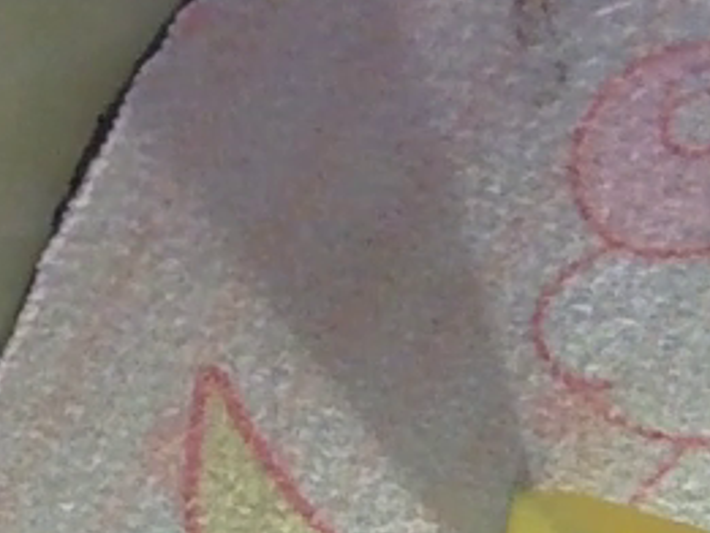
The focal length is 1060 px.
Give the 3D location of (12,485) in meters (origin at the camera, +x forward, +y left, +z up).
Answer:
(0.090, 0.029, -0.019)

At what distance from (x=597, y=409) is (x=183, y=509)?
3.7 cm

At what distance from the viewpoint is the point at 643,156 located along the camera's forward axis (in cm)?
8.6

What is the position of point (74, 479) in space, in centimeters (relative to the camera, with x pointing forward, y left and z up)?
(9.1, 2.4, -1.8)

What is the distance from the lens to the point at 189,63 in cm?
7.4

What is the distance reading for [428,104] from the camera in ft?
0.26

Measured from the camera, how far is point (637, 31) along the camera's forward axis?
3.18 inches

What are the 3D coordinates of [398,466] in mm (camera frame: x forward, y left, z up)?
(97, -3, -17)

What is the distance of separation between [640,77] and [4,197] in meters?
0.05

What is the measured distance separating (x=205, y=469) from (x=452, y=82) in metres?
0.04

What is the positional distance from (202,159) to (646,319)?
0.04 metres

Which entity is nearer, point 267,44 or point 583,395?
point 267,44

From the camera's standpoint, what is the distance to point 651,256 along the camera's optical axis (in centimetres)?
9.1

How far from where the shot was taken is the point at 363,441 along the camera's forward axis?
0.10m

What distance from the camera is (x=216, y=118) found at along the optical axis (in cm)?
7.7

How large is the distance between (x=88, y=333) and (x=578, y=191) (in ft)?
0.13

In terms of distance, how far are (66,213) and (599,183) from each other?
41 mm

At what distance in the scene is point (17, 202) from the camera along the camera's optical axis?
7.7 cm

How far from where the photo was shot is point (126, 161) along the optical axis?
7.7 centimetres
